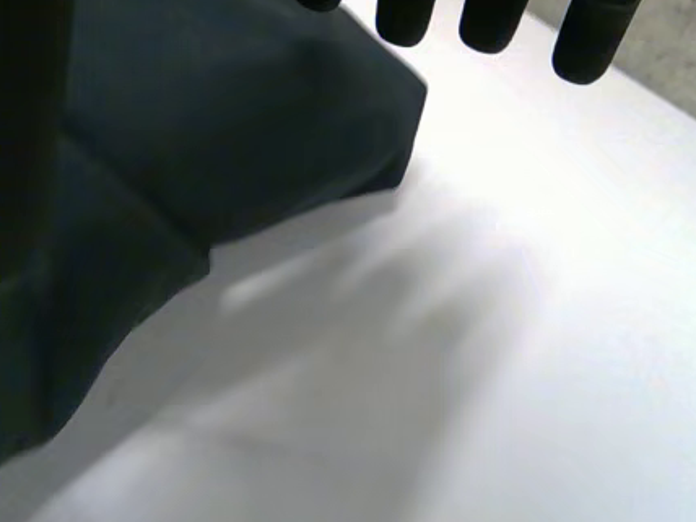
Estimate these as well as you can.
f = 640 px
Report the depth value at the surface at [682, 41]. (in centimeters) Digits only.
52.3
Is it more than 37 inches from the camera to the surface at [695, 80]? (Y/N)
N
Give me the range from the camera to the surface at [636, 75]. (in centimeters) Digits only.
55.2
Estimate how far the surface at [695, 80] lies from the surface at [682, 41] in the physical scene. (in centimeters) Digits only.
3.4
